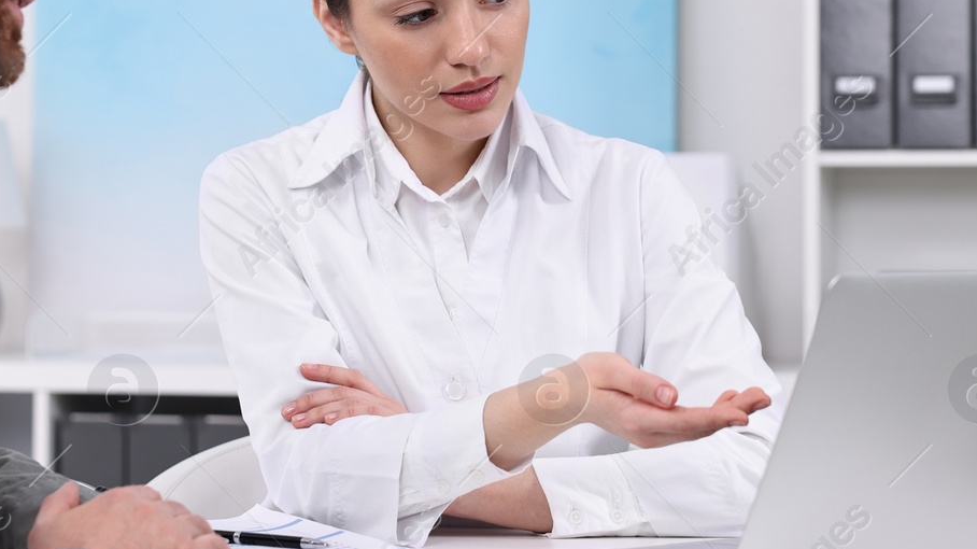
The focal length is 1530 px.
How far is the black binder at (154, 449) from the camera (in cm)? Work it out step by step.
Edges: (126, 450), (193, 450)
Actual size ≈ 12.2 cm
Apparent size = 193 - 126 = 67 px
Distance from the camera = focal length · actual size / apparent size = 1530 · 12.2 / 67 = 278.6 cm
